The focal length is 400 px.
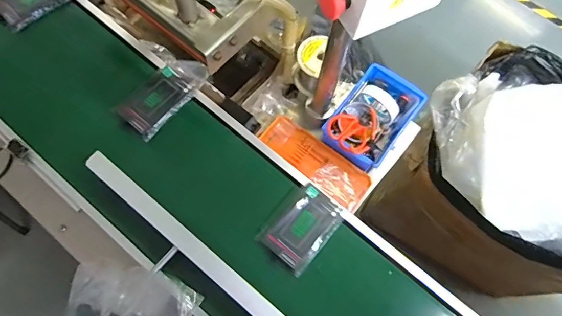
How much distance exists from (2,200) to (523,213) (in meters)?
1.582

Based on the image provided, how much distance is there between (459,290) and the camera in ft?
4.796

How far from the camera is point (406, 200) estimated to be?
1.404m

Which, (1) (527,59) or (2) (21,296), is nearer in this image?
(1) (527,59)

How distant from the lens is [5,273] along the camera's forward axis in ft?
4.618

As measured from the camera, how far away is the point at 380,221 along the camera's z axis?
146.7cm

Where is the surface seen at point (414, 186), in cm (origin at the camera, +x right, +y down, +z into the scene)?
(45.9, 9.9, 137.1)

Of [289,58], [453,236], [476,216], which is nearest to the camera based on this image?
[289,58]

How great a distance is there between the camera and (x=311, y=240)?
0.668 meters

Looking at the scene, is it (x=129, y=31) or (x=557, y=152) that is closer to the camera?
(x=129, y=31)

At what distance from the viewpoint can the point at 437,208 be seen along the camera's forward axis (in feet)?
4.442

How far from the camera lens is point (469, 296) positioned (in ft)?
4.655

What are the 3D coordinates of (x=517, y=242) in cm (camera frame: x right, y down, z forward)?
(50.3, 18.0, 84.7)

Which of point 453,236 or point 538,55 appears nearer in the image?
point 538,55

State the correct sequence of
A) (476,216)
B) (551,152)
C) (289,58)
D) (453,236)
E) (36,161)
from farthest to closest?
(453,236) → (551,152) → (476,216) → (289,58) → (36,161)

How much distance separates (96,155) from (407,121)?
0.578 metres

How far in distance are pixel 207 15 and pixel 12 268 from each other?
131.1cm

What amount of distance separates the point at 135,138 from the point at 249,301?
367 millimetres

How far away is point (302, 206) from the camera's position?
68.3 cm

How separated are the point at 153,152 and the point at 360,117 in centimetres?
40.8

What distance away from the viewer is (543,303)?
124.3cm

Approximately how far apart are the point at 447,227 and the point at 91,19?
3.967 feet

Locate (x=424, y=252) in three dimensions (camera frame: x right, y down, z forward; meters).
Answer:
(0.512, 0.338, 1.420)
